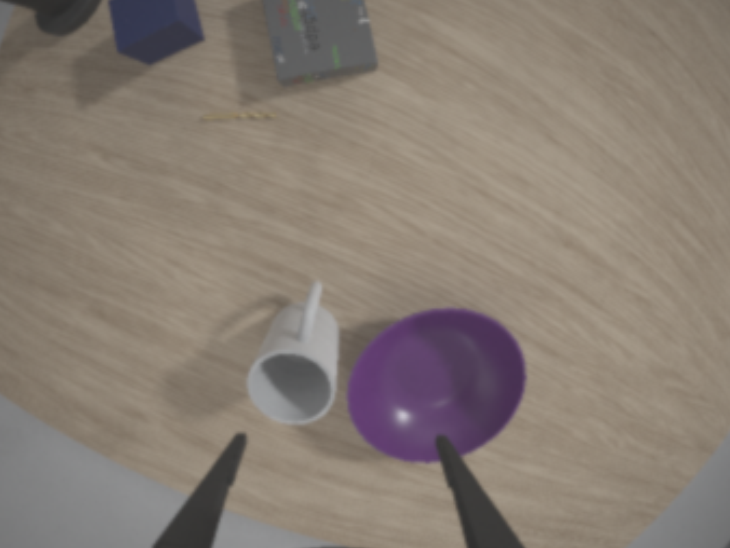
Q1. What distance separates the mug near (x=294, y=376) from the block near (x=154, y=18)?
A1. About 34.2 centimetres, straight-line.

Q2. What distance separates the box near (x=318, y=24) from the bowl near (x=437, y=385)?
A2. About 35.6 centimetres, straight-line.

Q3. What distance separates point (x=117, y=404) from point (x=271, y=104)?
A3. About 38.9 centimetres, straight-line.

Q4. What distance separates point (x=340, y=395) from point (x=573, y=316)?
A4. About 26.8 centimetres, straight-line.

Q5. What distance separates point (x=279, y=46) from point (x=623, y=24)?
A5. About 35.3 centimetres, straight-line.

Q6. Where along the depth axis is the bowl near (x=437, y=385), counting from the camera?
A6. Somewhere near 37.8 centimetres.

